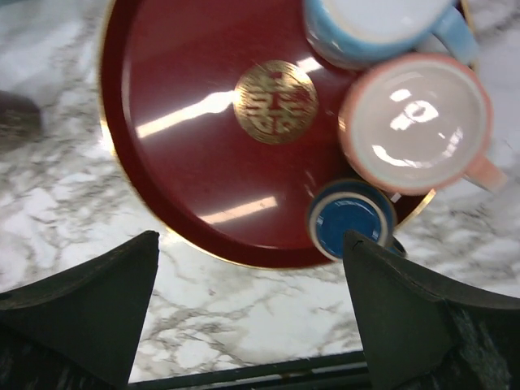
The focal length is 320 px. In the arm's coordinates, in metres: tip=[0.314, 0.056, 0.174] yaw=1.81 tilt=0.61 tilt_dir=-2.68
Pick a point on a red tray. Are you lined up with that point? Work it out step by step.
Red tray: pixel (179, 97)
Where the gripper would land, going straight down: (280, 172)
Gap right in the picture ~ -0.092 m
Gap up in the picture ~ 0.068 m
Picture right, in the arm's axes = (cos(yaw), sin(yaw)) = (cos(1.81), sin(1.81)) = (-0.237, 0.972)
Picture up, in the arm's axes = (-sin(yaw), cos(yaw)) = (-0.972, -0.237)
Move = gap right * picture right + gap up * picture up = -0.092 * (-0.237, 0.972) + 0.068 * (-0.972, -0.237) = (-0.044, -0.106) m
Goal = tip + move = (0.314, 0.056) + (-0.044, -0.106) = (0.270, -0.050) m
Length of the move = sqrt((-0.044)**2 + (-0.106)**2) = 0.115 m
Lined up (within 0.02 m)? 0.115 >= 0.02, so no
